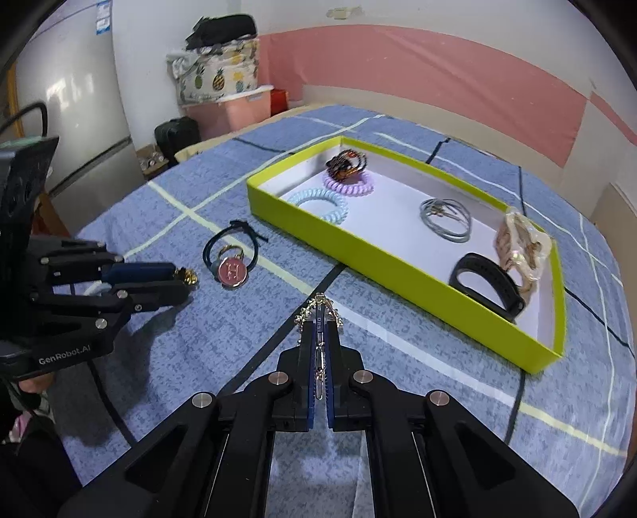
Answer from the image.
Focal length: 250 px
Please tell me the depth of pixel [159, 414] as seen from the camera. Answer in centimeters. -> 9.9 centimeters
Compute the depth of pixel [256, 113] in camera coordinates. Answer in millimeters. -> 1224 millimeters
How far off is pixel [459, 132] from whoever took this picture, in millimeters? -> 1018 millimeters
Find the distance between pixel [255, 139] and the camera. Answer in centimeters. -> 34.3 centimeters
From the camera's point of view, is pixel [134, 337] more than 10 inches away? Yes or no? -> No
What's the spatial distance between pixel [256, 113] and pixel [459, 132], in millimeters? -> 1168 millimeters
